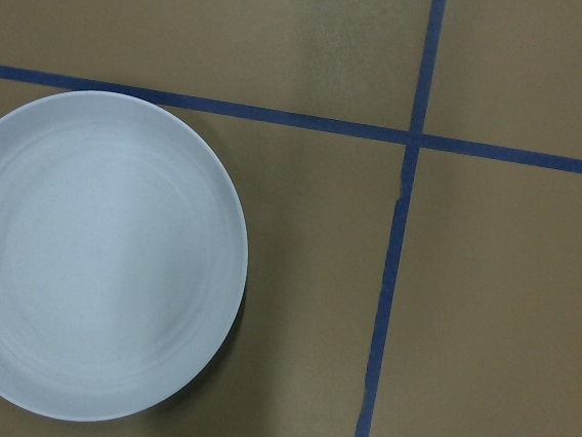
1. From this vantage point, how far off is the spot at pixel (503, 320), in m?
The spot at pixel (503, 320) sits about 0.342 metres away.
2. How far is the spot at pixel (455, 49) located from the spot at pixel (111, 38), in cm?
Around 25.8 centimetres.
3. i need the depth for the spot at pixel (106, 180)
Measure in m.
The spot at pixel (106, 180) sits about 0.348 metres away.
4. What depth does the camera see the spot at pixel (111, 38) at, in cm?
The camera is 36.1 centimetres from the spot at pixel (111, 38).
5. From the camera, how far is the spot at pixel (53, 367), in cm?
About 33.4 centimetres from the camera.
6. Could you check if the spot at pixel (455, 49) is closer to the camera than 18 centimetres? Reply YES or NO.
NO
